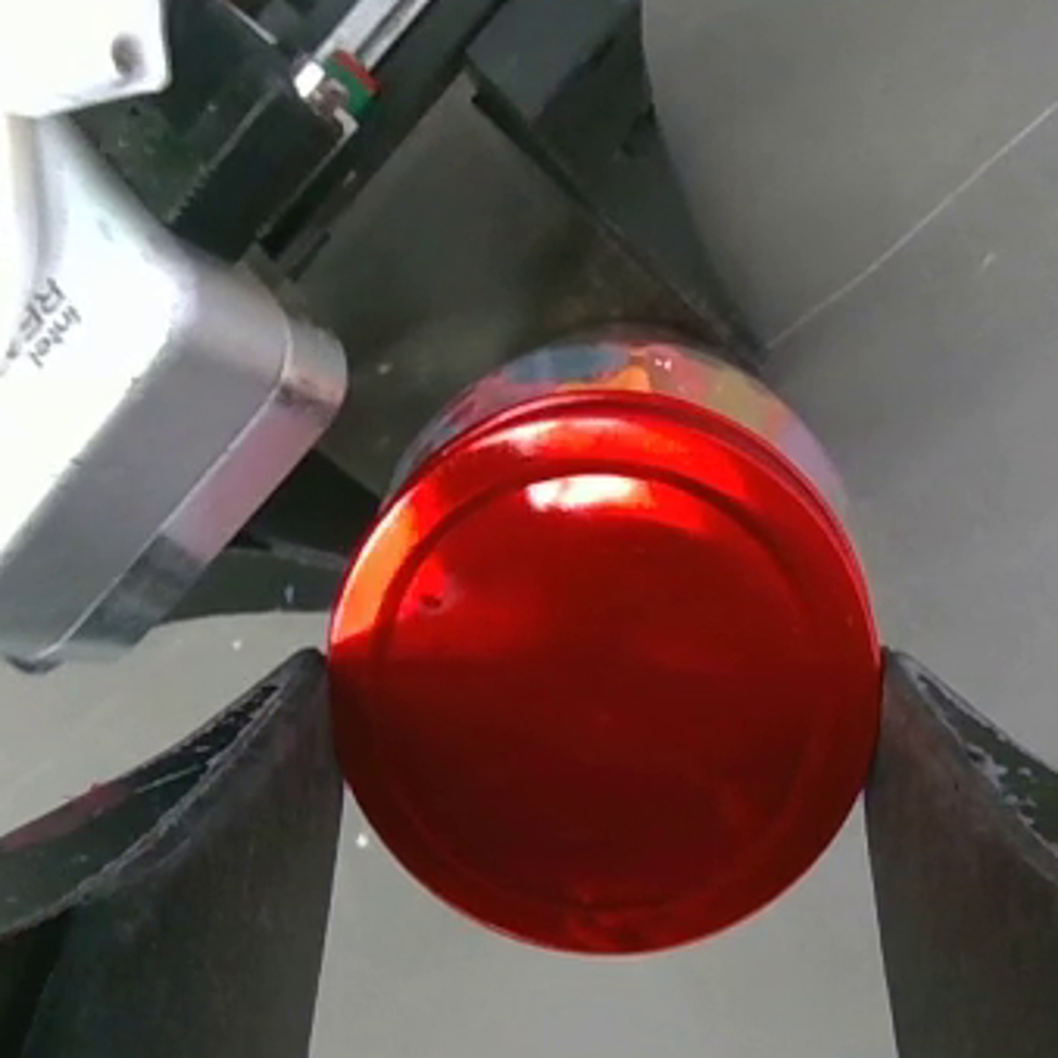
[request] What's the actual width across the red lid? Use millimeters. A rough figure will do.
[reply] 61 mm
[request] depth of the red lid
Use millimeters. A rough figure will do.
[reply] 134 mm
